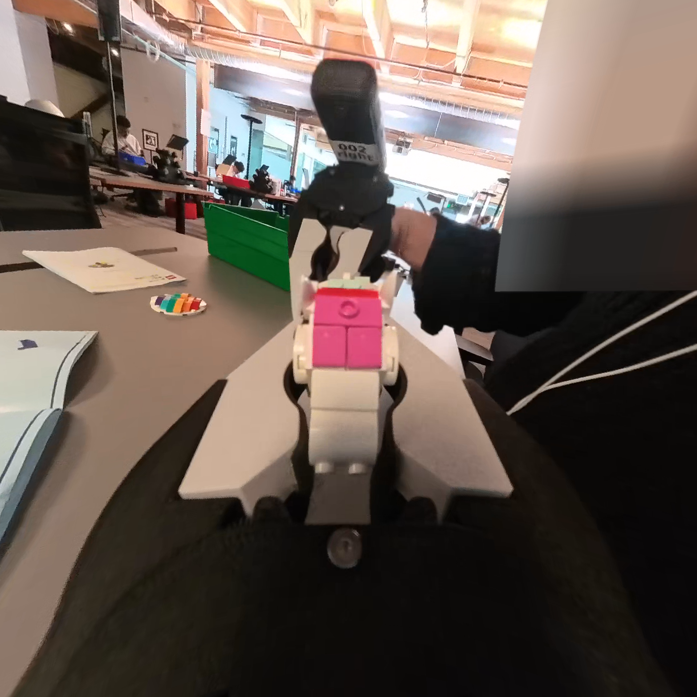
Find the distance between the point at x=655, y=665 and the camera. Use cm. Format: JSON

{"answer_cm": 4.2}

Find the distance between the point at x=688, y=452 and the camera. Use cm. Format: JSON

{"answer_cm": 11.5}

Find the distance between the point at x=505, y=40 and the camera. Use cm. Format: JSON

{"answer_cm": 406.9}

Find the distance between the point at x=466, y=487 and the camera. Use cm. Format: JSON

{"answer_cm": 6.4}

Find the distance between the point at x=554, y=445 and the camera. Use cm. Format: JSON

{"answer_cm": 17.9}

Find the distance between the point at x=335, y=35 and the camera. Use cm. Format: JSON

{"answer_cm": 483.1}

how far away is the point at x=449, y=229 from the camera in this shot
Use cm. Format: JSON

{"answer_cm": 33.2}

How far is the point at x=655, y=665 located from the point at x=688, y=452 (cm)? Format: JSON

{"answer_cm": 11.7}

